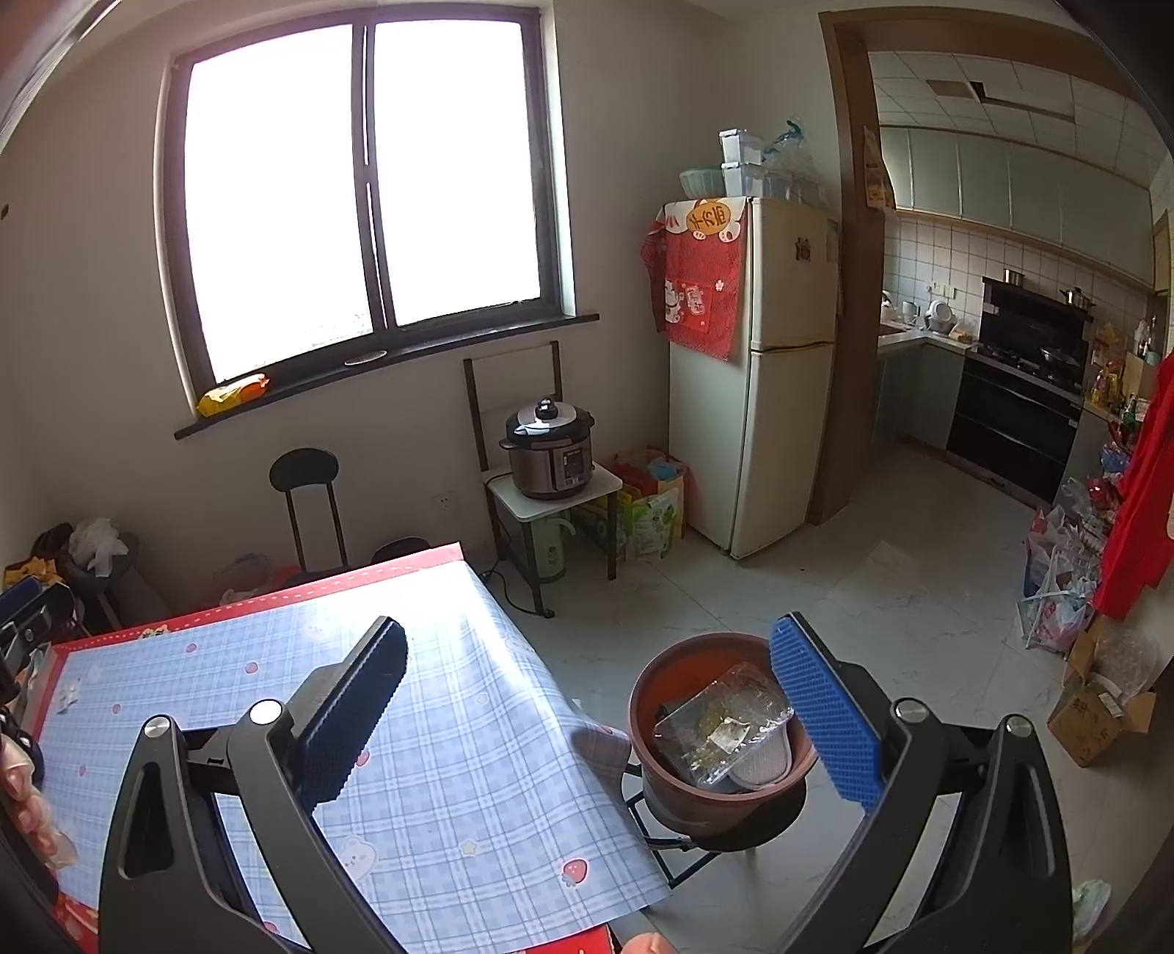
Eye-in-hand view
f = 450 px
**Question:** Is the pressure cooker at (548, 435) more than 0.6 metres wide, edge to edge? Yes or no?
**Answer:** no

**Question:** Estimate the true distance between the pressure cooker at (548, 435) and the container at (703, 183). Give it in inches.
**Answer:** About 41.0 inches, straight-line.

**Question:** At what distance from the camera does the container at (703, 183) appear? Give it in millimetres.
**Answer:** Estimated at 1274 millimetres.

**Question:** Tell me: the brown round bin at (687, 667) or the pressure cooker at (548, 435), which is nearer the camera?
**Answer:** Pretty sure it's the brown round bin.

